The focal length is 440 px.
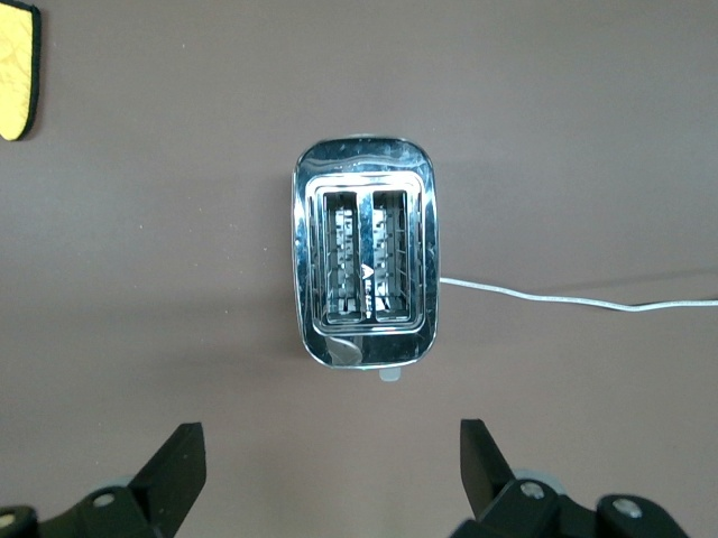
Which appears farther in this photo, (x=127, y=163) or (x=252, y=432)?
(x=252, y=432)

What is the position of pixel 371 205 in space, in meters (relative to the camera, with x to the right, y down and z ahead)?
(0.011, -0.068, 0.457)

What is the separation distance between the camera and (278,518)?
0.673 meters

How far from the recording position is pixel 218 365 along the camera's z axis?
64.6 cm

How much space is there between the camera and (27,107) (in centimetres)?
58.7

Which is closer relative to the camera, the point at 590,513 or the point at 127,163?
the point at 590,513

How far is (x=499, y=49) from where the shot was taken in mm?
611

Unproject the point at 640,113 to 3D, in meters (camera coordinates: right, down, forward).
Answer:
(0.404, -0.228, 0.624)

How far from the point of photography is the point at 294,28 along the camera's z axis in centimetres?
60.2

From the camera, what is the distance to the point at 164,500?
4.76 inches

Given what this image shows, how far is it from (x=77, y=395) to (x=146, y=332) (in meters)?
0.144

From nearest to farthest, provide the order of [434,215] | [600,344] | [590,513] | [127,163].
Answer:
[590,513] < [434,215] < [127,163] < [600,344]

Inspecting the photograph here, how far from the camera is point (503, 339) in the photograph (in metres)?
0.651

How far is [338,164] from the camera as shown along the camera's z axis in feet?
1.457

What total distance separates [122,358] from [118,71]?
0.412m

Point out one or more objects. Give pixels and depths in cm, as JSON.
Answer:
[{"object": "toaster", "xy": [362, 270], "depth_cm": 47.2}]

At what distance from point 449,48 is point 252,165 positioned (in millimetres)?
323

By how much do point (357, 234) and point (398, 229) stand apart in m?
0.051
